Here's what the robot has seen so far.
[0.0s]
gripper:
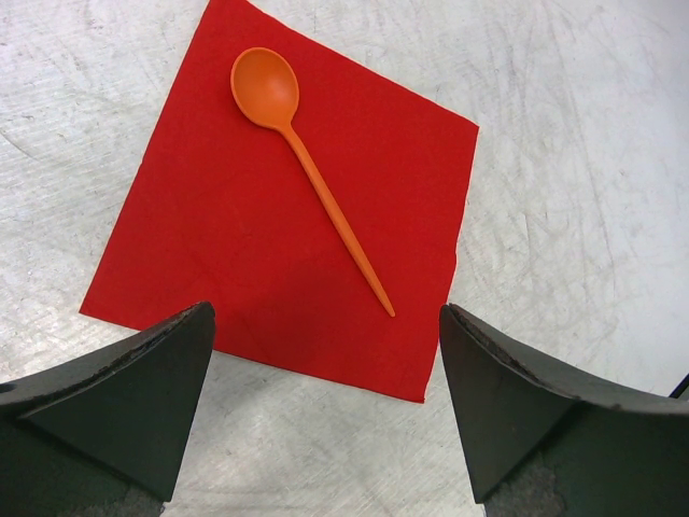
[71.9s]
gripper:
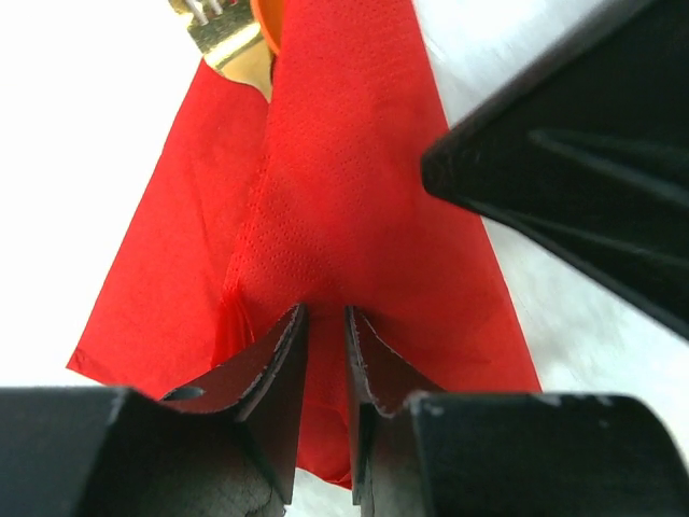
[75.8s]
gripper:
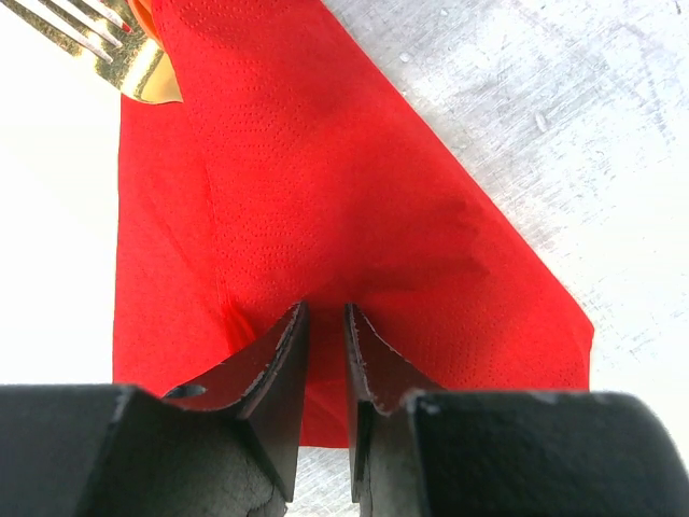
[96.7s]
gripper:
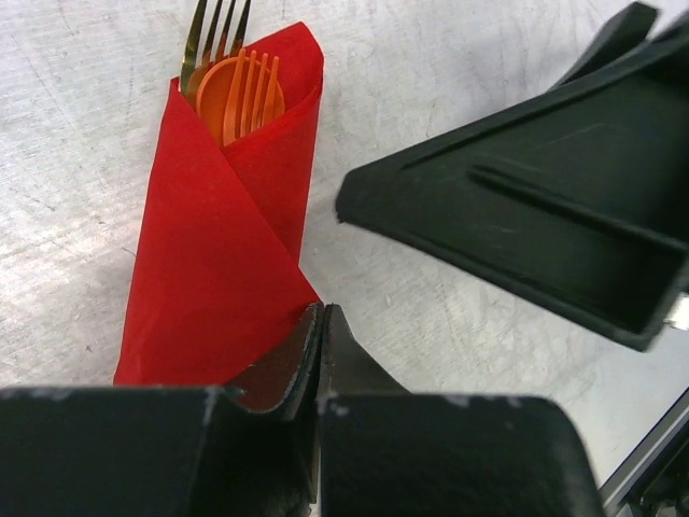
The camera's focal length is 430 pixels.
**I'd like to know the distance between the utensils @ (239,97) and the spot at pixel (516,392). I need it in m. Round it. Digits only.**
0.24

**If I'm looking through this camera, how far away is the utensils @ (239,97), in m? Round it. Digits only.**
0.18

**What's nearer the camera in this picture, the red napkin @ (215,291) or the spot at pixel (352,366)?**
spot at pixel (352,366)

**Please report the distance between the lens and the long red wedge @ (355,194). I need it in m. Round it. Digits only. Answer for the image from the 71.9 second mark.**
0.14

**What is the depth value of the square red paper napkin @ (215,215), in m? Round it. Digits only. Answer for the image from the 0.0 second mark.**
0.23

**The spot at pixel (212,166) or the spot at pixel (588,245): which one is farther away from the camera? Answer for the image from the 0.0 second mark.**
spot at pixel (588,245)

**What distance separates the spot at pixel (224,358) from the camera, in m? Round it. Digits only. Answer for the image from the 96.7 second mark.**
0.14

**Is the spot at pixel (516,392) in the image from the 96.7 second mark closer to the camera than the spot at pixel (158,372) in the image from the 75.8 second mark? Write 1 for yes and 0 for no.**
0

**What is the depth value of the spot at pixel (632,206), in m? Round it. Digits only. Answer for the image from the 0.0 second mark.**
0.36

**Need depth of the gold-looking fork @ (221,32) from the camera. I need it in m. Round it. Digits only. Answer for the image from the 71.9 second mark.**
0.13

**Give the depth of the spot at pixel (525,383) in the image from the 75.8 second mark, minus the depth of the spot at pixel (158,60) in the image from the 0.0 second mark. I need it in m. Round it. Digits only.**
-0.09

